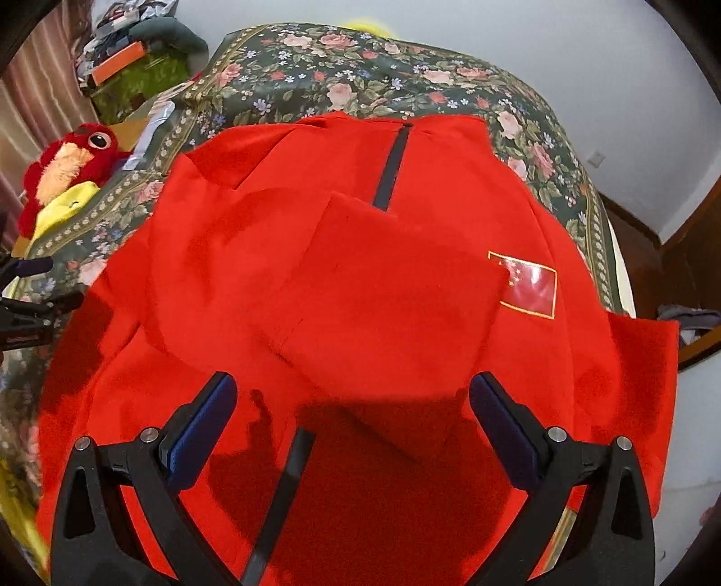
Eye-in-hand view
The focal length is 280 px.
ok so the red jacket seen at (361, 280) and point (284, 431), which one is further away from the camera in this shot
red jacket seen at (361, 280)
Tell me the distance from the viewpoint to the floral bedspread seen at (370, 77). In m, please. Digits only.
0.340
What's the depth of point (173, 123) in this frame? In m, please. Digits only.
0.325
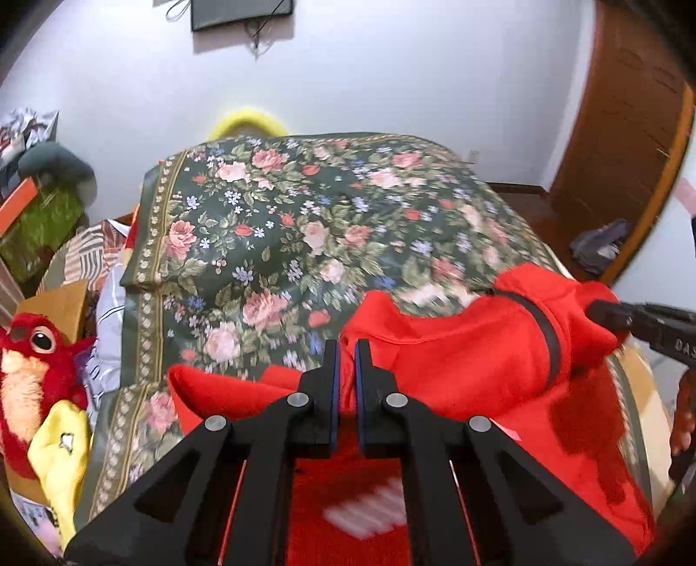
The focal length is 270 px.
ok so point (441, 454) and the floral bedspread seen at (279, 227), which one is further away from the camera in this shot
floral bedspread seen at (279, 227)
Tell me the distance from the viewpoint to point (366, 79). In m, please. Digits only.
0.948
What's the depth of point (300, 182) in this frame? In m, please. Digits only.
0.412
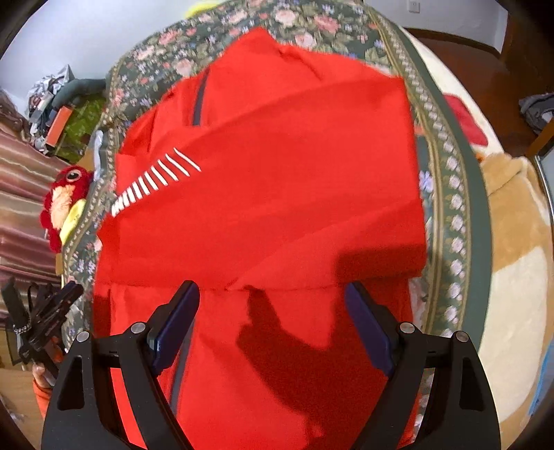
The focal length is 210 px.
ok so the floral bedspread seen at (447, 194) and the white striped logo seen at (156, 180), which one is further away from the camera in this shot
white striped logo
Tell me the distance from the viewpoint to the large red garment seen at (277, 173). In m, please. Digits only.
0.171
What's the depth of point (138, 70) in this frame? In m, please. Digits only.
0.342
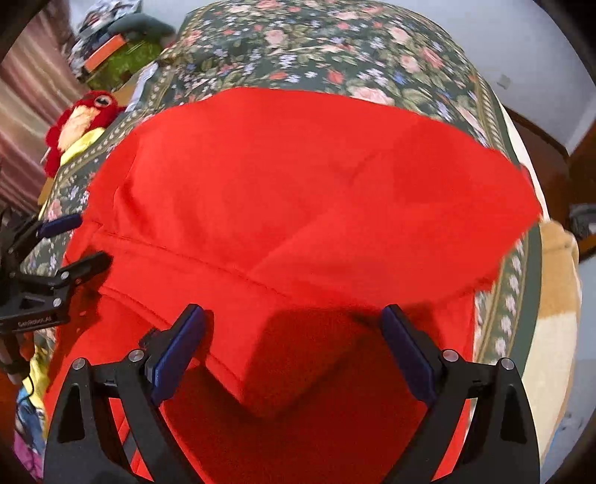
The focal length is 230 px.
ok so point (225, 149) and point (237, 355), which one is further away from the camera in this shot
point (225, 149)
Tell me the distance from the viewpoint to point (155, 75). In m, please. Digits only.
0.356
What's the depth of point (444, 216) in this frame? In m, please. Digits only.
0.117
